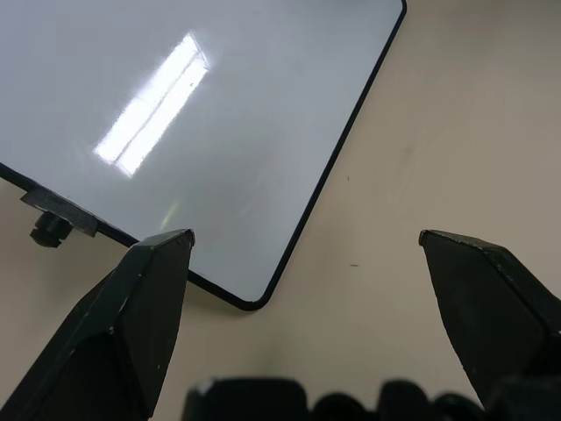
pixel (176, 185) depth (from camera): 18.3cm.
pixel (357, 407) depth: 5.7cm.
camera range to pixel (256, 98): 21.0cm.
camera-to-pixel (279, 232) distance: 20.6cm.
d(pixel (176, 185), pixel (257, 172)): 4.7cm.
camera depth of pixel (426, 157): 23.1cm.
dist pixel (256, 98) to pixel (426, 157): 11.8cm.
